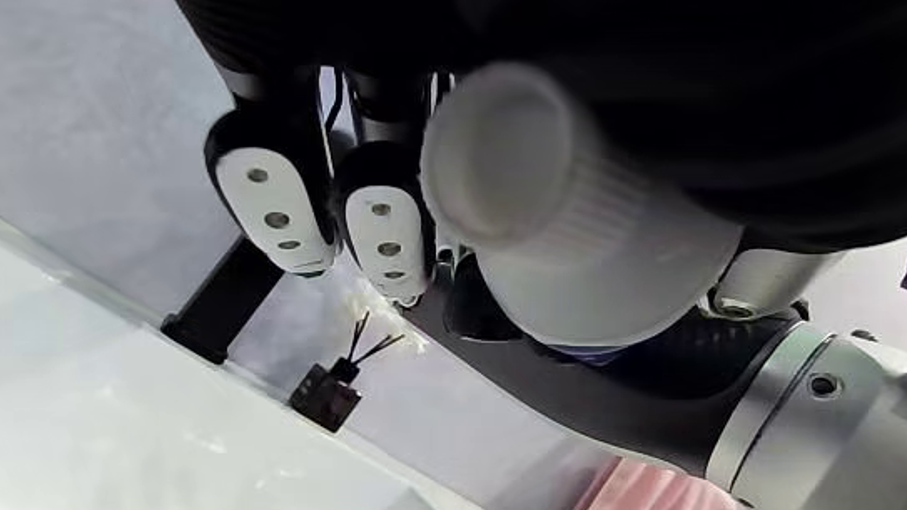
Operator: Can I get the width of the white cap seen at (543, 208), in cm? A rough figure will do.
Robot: ~5 centimeters
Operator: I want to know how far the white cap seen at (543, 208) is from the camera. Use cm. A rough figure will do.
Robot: ~6 centimeters
